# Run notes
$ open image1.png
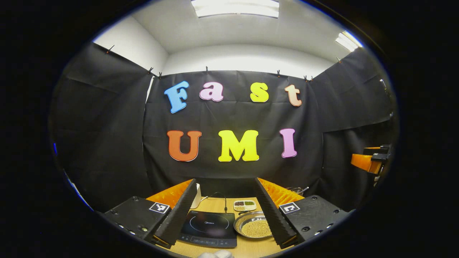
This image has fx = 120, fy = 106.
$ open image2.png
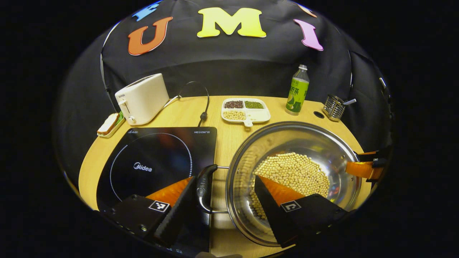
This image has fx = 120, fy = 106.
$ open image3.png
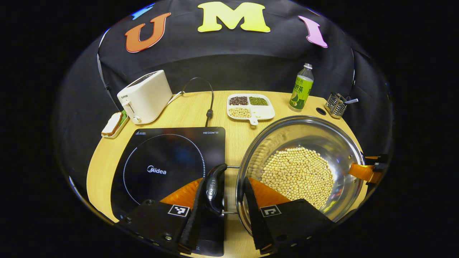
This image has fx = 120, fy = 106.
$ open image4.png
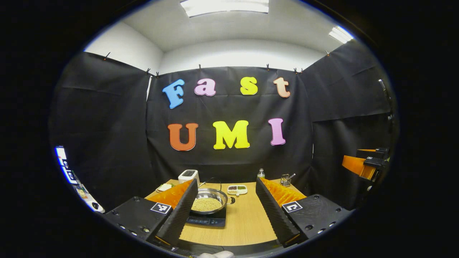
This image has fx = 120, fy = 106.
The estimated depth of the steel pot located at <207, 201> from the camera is 0.532 m.
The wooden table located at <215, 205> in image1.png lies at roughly 0.645 m from the camera.
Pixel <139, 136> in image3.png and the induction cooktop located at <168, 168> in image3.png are 0.152 m apart.
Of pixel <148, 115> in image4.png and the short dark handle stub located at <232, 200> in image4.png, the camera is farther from pixel <148, 115> in image4.png.
